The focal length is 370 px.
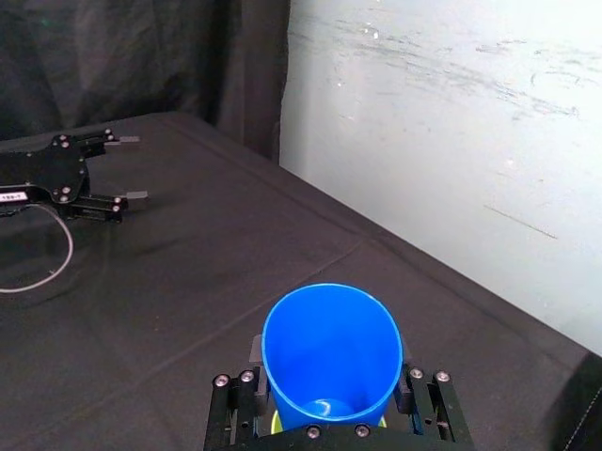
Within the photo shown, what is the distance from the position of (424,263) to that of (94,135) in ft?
1.272

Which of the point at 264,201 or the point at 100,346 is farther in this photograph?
the point at 264,201

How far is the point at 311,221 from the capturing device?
0.504 m

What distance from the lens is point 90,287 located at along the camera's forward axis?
384 millimetres

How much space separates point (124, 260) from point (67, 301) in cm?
7.2

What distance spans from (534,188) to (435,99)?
226 mm

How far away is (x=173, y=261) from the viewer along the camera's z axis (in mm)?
424

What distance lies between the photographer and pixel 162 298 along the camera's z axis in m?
0.378

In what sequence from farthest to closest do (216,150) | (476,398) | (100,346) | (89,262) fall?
1. (216,150)
2. (89,262)
3. (100,346)
4. (476,398)

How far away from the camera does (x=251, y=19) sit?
0.763 meters

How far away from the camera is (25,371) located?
1.001ft

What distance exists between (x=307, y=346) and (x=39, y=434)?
0.748 ft

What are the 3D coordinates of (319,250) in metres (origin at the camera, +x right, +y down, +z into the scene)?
(0.018, 0.023, 0.454)

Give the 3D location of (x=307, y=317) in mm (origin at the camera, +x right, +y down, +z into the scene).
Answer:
(1, 42, 181)

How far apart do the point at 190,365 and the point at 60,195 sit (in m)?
0.187

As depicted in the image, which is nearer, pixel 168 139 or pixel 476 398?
pixel 476 398

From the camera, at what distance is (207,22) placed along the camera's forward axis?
0.735 metres

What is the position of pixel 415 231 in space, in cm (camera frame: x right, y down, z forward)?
(23.8, 0.0, 79.7)

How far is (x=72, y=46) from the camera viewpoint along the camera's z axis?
0.640 m

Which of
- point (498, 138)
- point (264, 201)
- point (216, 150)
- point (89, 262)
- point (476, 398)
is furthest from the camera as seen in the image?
point (216, 150)

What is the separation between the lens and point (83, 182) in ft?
1.103

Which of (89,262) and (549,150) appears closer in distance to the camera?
(89,262)

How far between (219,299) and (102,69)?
0.558m
